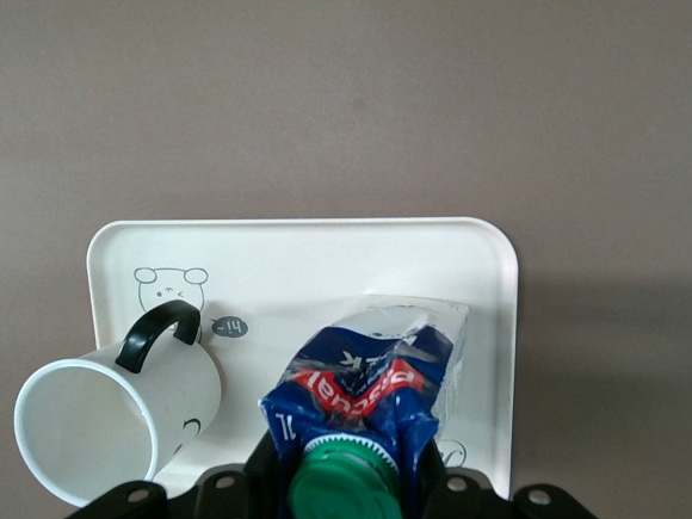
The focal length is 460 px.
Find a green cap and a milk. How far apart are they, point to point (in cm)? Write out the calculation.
Green cap: pixel (346, 510), depth ≈ 11.8 cm
Milk: pixel (364, 402), depth ≈ 13.4 cm
Offset in the image plane ≈ 2.4 cm
Depth offset = 13.4 − 11.8 = 1.6 cm
Distance = √(offset in the image plane² + depth offset²) = √(2.4² + 1.6²) = 2.9 cm
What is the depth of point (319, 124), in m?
0.307
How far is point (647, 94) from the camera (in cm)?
27.4
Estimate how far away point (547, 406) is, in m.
0.313
